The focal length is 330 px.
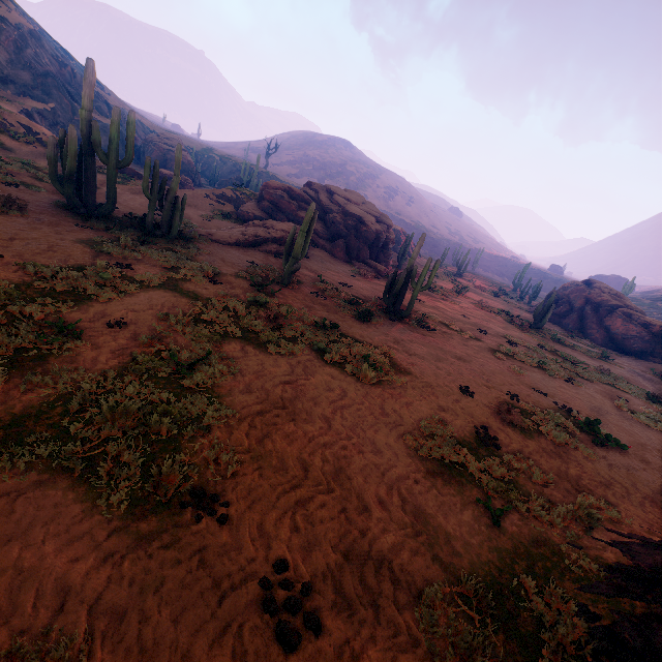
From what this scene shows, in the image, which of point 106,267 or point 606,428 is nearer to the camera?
point 106,267

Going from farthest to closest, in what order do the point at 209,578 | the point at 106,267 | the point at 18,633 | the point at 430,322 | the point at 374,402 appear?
the point at 430,322, the point at 106,267, the point at 374,402, the point at 209,578, the point at 18,633

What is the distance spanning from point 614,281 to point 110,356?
95.5 m

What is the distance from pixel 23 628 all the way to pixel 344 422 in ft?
16.3

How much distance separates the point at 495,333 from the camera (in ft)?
63.2

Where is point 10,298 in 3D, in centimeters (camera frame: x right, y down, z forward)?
(-640, -65, 662)

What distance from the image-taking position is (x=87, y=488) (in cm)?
393

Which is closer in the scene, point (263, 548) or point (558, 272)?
point (263, 548)

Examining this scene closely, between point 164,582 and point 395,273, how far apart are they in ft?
45.8

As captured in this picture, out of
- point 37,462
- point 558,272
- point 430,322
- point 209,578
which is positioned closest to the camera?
point 209,578

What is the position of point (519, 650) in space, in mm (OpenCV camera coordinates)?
(2188, 3698, 3836)

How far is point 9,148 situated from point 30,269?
63.9 ft

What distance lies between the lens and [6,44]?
3080cm

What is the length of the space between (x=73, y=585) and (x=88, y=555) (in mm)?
272

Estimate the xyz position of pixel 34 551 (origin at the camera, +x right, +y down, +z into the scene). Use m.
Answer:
(-2.89, 2.15, 3.22)

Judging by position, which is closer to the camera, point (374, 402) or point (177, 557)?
point (177, 557)

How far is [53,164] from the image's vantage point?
499 inches

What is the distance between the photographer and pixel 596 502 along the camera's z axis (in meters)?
6.73

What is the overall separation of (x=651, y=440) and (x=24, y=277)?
63.2 feet

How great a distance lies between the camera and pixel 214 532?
396 centimetres

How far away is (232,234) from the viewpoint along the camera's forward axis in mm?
18203

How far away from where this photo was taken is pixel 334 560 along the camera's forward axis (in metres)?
4.10

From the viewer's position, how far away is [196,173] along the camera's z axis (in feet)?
130
